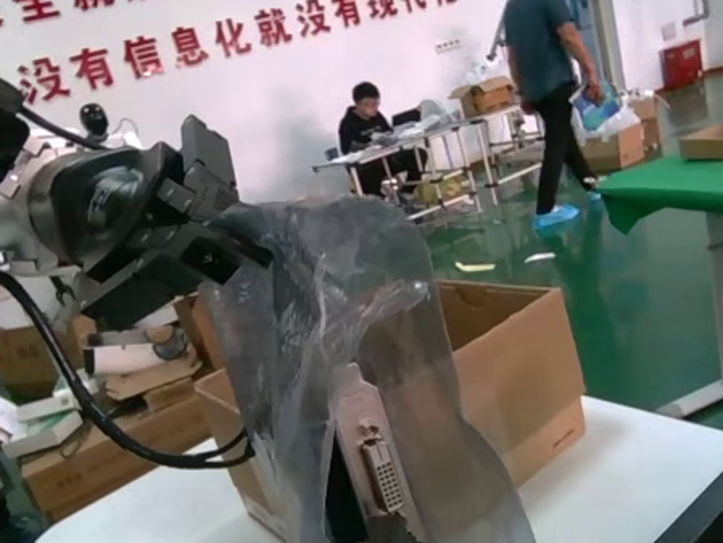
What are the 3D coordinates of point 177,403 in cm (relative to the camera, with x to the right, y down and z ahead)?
(-56.9, 41.0, 191.9)

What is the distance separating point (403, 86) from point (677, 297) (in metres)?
3.722

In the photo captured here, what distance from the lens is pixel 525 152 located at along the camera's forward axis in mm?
5542

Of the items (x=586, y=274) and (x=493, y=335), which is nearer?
(x=493, y=335)

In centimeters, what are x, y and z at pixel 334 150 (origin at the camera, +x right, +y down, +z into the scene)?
(-23.1, -99.5, 529.4)

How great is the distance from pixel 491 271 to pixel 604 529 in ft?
10.008

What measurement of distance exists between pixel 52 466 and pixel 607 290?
2.311 metres

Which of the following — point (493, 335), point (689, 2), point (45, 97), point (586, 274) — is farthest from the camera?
point (689, 2)

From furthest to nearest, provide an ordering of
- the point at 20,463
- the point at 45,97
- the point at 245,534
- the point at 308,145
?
1. the point at 308,145
2. the point at 45,97
3. the point at 20,463
4. the point at 245,534

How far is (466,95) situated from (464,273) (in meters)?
1.860

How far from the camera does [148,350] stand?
211.8 centimetres

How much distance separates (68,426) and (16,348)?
1.662 metres

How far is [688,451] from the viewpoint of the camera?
0.584 metres

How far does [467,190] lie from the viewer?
5.031m

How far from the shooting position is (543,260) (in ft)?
11.349

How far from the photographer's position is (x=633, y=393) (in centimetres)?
200.2

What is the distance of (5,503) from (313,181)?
144.68 inches

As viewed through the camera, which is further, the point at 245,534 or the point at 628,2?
the point at 628,2

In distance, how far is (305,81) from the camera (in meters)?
5.338

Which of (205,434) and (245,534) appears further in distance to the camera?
(205,434)

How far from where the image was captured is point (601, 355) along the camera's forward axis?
2293 millimetres

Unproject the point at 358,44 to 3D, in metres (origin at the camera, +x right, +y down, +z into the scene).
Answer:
(-0.032, -1.938, 5.511)

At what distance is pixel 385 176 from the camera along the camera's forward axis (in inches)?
192.31
